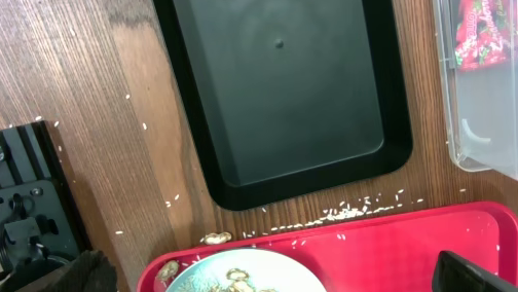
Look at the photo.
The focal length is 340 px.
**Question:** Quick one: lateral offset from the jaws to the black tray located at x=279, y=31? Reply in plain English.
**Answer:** Roughly 0.4 centimetres to the right.

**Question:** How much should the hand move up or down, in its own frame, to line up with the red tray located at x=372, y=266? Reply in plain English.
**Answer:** Move the gripper 20.3 centimetres down.

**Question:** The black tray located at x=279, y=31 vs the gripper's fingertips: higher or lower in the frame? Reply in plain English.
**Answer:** The black tray located at x=279, y=31 is higher in the frame.

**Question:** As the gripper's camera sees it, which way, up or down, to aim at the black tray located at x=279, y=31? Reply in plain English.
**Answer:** Up, in its own frame.

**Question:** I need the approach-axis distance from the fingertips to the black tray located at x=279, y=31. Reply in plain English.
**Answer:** Something like 25.4 centimetres.

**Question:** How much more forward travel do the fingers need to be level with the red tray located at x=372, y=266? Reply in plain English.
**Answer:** 20.2 centimetres along the approach axis.

